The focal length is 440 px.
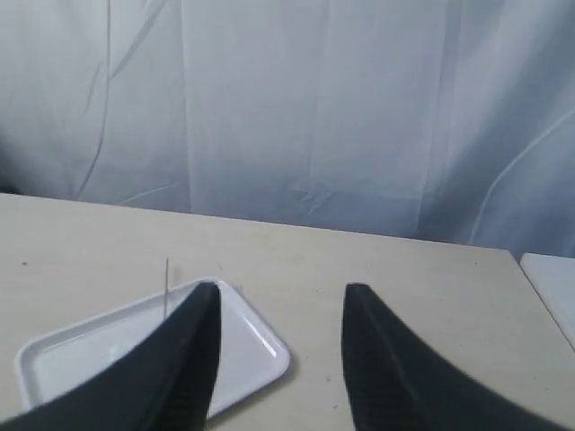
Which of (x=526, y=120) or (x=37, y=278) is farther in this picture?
(x=526, y=120)

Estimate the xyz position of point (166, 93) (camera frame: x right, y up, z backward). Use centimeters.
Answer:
(-21.2, 18.4, -78.9)

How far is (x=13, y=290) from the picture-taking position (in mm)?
589

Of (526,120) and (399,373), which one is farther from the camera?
(526,120)

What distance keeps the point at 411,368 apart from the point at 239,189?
0.805 meters

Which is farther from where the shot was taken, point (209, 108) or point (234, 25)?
point (209, 108)

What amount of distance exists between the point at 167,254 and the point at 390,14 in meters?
0.498

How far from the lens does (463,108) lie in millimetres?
739

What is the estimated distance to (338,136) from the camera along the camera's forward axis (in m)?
0.790

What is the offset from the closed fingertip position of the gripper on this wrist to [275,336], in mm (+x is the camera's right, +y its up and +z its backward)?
(-13, -137, -417)

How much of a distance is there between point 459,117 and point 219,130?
41.8 cm

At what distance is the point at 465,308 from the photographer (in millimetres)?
618

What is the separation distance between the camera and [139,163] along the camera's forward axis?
0.873m

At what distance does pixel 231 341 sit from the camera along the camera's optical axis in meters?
0.535

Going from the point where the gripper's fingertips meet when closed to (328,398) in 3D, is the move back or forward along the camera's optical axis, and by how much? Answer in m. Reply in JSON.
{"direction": "forward", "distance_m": 0.357}

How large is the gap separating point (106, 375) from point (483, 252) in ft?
2.482

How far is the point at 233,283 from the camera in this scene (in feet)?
2.067

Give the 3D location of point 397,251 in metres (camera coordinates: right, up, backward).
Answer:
(0.182, -0.089, -0.724)

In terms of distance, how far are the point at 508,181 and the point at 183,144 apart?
596 mm

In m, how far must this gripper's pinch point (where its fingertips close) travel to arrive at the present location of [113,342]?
0.470

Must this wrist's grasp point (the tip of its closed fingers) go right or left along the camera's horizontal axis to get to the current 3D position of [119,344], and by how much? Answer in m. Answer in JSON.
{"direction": "left", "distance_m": 0.193}

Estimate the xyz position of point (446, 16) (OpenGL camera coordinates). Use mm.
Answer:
(240, 270, -668)

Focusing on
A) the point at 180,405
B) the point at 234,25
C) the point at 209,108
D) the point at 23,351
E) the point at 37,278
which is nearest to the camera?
the point at 180,405

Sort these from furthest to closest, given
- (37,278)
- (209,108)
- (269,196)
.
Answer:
1. (269,196)
2. (209,108)
3. (37,278)

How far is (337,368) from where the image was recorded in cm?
51.3

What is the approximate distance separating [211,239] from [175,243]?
0.057 metres

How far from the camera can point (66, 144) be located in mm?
872
